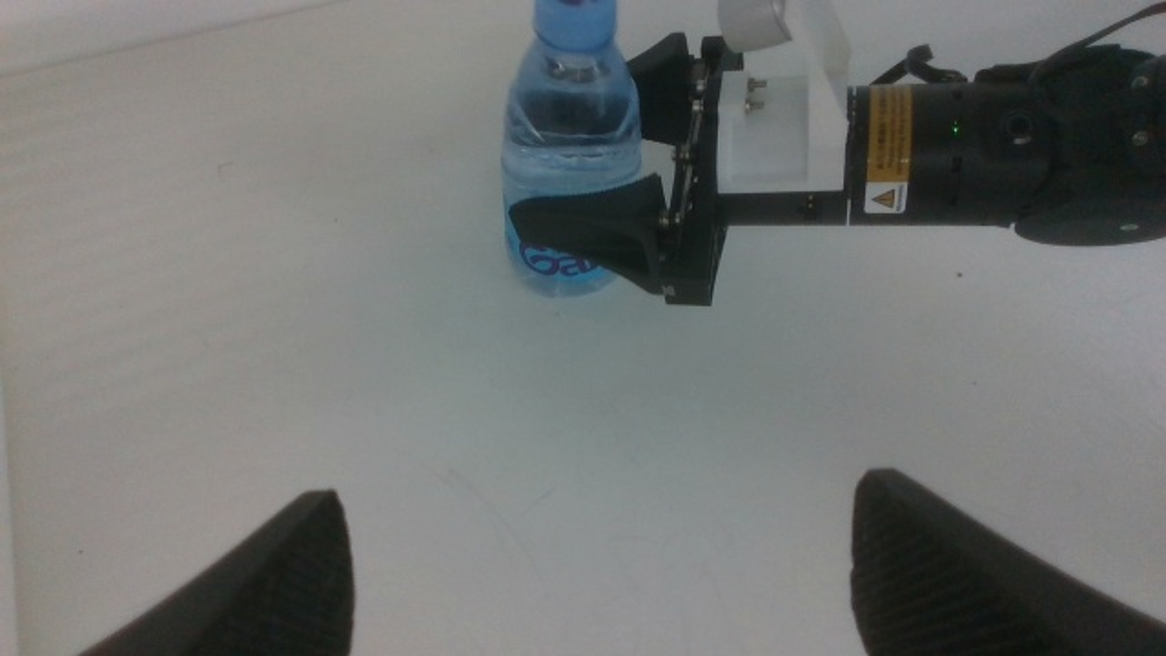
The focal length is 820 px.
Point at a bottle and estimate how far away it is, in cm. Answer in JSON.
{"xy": [572, 106], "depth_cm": 33.3}
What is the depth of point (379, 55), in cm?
57.3
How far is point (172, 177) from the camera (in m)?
0.497
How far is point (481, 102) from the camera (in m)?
0.551
